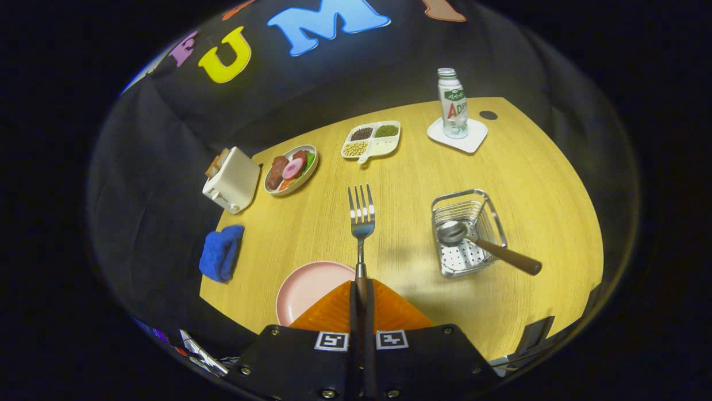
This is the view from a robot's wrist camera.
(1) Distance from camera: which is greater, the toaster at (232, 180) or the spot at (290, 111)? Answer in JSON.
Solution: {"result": "spot at (290, 111)"}
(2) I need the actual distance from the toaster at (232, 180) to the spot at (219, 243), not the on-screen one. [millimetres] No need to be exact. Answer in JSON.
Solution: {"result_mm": 215}
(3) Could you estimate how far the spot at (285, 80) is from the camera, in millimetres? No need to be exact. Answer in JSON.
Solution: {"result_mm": 516}
